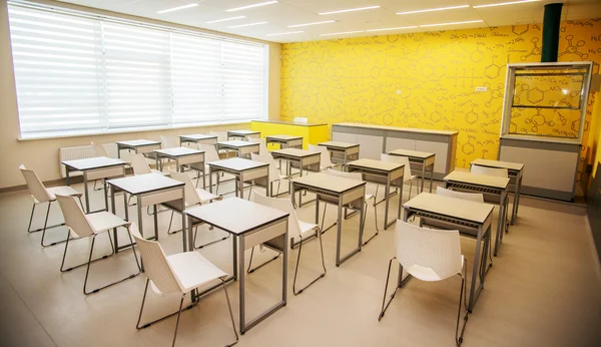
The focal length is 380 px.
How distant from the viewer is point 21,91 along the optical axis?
253 inches

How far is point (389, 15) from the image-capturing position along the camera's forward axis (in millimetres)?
7074

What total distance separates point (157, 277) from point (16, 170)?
5642mm

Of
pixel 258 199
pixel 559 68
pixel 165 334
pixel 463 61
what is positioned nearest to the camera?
pixel 165 334

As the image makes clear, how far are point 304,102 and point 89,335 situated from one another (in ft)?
31.1

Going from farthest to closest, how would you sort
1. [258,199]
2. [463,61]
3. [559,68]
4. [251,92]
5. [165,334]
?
[251,92] → [463,61] → [559,68] → [258,199] → [165,334]

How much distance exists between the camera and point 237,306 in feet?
10.1

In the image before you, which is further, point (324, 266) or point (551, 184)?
point (551, 184)

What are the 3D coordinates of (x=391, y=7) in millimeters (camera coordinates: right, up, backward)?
(1546, 2827, -6410)

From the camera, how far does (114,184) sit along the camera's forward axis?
12.5ft

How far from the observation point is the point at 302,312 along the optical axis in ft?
9.88

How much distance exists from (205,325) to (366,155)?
20.7 feet

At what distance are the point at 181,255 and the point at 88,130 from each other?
5.75 meters

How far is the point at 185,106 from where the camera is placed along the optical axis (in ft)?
30.1

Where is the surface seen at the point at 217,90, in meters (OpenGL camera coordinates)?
(-2.19, 2.19, -9.97)

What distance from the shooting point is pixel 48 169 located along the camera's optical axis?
681 centimetres

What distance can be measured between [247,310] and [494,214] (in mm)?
4166

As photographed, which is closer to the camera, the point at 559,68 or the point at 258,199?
the point at 258,199

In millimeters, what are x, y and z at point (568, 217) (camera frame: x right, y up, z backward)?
(3996, -650, -5605)

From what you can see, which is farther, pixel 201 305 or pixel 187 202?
pixel 187 202

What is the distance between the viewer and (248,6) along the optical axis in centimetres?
664

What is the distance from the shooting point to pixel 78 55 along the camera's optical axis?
705 centimetres

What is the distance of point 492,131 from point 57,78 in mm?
8761
